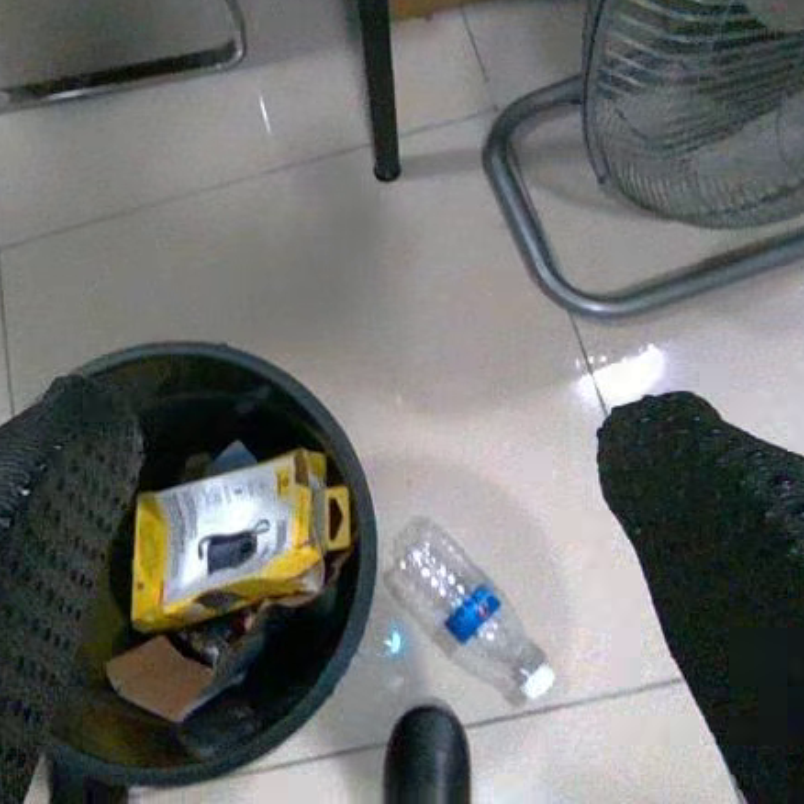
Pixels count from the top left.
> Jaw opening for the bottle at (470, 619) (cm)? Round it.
Best guess: 7 centimeters.
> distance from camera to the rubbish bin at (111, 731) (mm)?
The camera is 442 millimeters from the rubbish bin at (111, 731).
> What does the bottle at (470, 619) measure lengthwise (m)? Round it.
0.17 meters, roughly.
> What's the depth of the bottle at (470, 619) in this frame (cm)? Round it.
Somewhere near 61 centimeters.
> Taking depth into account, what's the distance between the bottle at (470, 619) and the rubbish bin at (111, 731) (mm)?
About 303 millimeters, straight-line.
